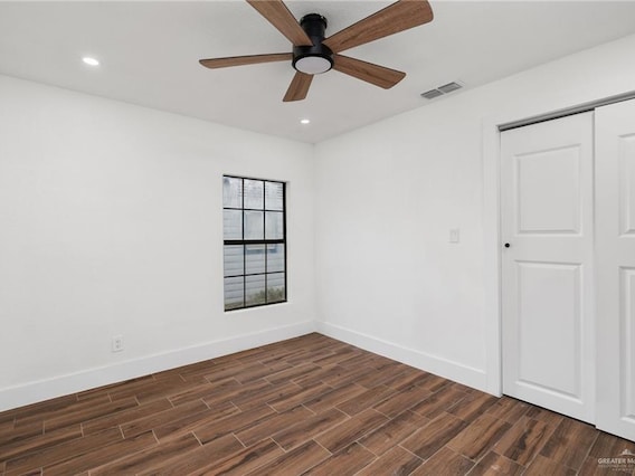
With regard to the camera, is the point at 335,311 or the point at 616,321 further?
the point at 335,311

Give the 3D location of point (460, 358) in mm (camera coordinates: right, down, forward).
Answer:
(1244, 1055, 2939)

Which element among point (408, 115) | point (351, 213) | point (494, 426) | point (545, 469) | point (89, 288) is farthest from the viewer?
point (351, 213)

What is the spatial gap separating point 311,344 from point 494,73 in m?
3.20

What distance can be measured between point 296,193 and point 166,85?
2021mm

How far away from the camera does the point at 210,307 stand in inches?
136

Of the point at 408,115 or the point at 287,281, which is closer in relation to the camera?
the point at 408,115

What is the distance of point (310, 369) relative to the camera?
3.21 metres

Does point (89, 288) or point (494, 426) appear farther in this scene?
point (89, 288)

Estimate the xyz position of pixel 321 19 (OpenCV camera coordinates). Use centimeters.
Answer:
(2, -123, 185)

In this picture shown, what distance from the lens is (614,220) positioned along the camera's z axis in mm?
2201

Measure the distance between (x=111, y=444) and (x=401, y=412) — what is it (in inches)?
77.5

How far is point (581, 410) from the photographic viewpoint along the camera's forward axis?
7.71 feet

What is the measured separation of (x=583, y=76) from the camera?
7.54 feet

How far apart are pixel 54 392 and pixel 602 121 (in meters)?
4.48

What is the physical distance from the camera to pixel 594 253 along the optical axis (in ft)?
7.55

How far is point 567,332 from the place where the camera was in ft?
7.95

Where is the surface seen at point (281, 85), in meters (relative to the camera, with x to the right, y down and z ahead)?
(-0.30, -1.26, 2.70)

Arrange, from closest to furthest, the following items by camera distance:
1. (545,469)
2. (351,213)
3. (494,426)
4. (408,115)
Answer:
(545,469), (494,426), (408,115), (351,213)

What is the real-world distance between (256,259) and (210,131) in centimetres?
158

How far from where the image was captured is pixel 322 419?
234 centimetres

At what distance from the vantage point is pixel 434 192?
313cm

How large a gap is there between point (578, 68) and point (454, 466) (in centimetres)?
268
